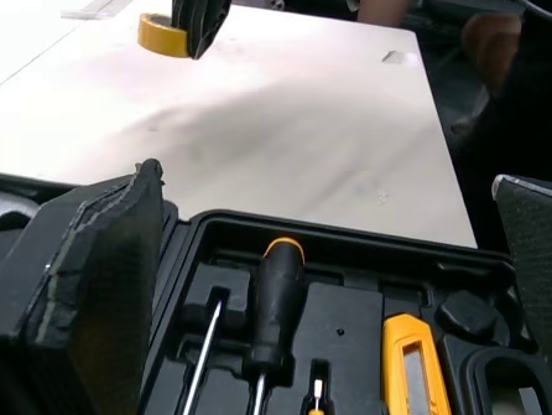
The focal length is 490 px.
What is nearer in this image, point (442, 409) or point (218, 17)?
point (442, 409)

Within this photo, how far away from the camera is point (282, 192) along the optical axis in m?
0.36

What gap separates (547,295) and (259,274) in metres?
0.17

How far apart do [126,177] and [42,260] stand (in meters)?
0.03

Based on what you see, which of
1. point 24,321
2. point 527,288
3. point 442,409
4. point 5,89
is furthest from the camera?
point 5,89

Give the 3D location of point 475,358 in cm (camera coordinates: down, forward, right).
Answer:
(6.8, 21.1, 8.9)

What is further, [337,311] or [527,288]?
[337,311]

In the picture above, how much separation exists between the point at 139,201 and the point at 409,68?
600 mm

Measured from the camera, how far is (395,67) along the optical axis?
2.023ft

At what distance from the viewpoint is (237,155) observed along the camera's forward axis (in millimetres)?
395

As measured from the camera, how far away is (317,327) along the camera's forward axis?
225mm

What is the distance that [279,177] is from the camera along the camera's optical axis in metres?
0.38

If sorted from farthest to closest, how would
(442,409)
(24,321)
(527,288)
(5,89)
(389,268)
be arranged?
(5,89), (389,268), (442,409), (527,288), (24,321)

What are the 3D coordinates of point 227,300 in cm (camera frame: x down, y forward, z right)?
(4.5, 23.4, -2.3)

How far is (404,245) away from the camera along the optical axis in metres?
0.27

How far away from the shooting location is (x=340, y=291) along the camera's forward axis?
243 millimetres

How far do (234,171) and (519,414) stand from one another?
248mm

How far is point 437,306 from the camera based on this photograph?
0.842 feet

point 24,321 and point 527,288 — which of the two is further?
point 527,288

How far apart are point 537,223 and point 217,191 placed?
288 mm

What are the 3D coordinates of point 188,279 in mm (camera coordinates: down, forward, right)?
(35, 239, -42)

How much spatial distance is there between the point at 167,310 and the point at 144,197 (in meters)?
0.14

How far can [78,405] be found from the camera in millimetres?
61
